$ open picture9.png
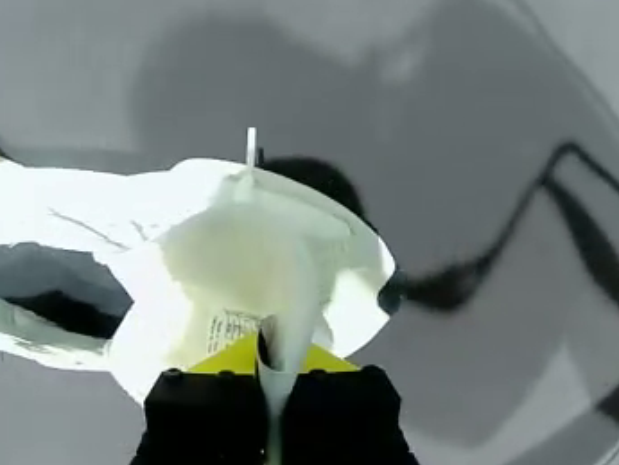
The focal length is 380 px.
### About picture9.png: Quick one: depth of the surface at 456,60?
19.6cm

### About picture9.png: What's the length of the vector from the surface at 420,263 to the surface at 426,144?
6.6cm

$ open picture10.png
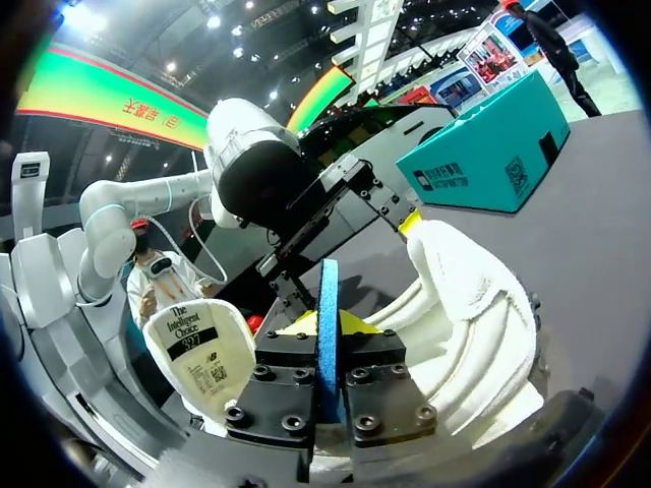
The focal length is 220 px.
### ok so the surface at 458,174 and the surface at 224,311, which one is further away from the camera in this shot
the surface at 458,174

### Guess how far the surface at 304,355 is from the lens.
7.0cm

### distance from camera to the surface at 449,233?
7.3cm

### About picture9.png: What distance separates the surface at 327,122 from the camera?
19.5cm

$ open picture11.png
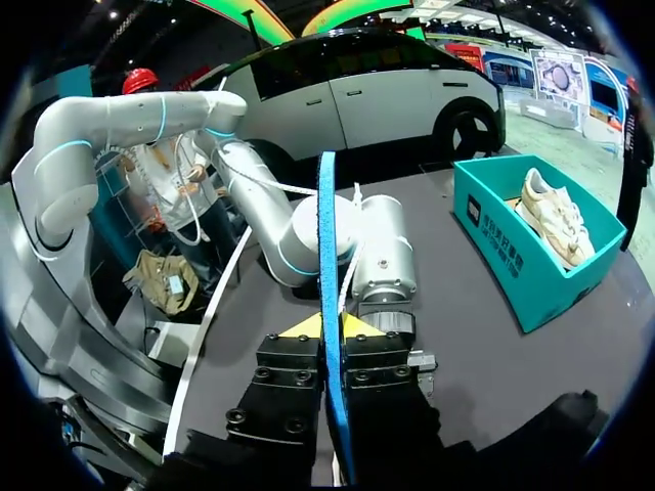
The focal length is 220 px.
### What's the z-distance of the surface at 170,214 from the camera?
91.0cm

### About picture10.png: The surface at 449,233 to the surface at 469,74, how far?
848.9cm

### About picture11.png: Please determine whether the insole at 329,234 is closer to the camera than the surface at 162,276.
yes

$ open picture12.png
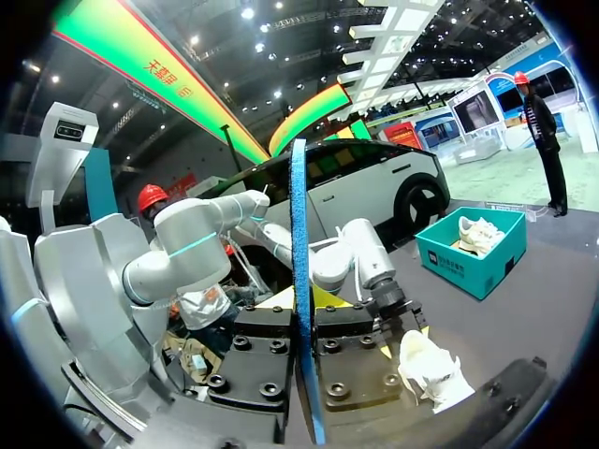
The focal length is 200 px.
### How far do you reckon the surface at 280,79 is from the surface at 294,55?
96.2cm

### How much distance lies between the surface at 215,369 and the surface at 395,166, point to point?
317.9cm

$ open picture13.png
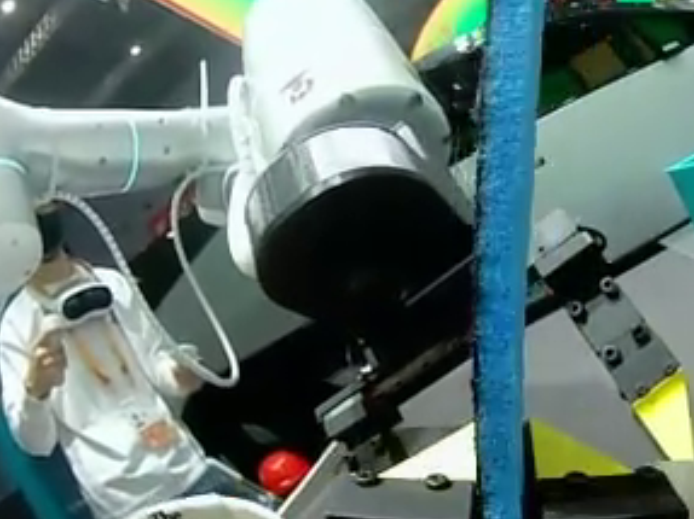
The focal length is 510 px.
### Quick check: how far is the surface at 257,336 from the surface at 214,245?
60.7cm

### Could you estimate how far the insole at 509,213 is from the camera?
7.1cm

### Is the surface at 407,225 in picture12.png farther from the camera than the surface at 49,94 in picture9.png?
yes

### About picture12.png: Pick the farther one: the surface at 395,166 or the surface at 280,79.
the surface at 280,79

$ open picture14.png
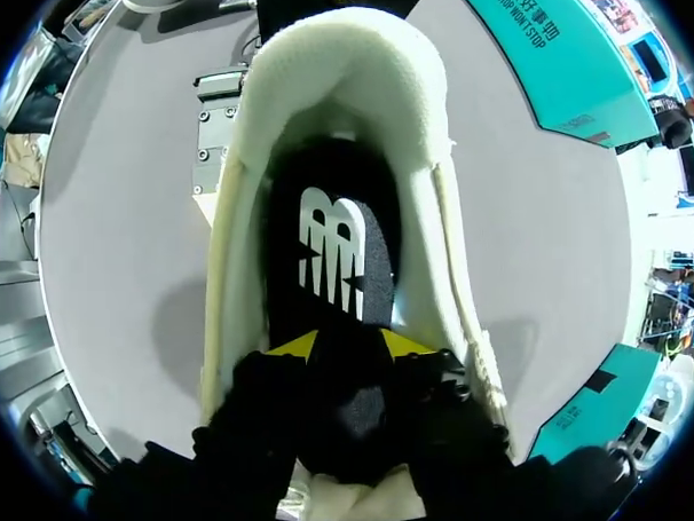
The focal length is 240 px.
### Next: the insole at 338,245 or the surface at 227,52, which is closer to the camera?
the insole at 338,245

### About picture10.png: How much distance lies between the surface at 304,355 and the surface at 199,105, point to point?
653.0cm

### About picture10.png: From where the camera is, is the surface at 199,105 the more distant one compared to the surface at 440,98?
no

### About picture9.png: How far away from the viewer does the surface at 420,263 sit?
20.9cm

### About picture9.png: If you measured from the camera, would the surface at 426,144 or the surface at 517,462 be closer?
the surface at 426,144

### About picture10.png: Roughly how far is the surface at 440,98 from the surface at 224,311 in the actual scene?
768.0cm

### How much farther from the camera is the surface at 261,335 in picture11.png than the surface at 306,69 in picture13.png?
11.6cm

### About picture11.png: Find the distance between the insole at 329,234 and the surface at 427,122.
254.0cm

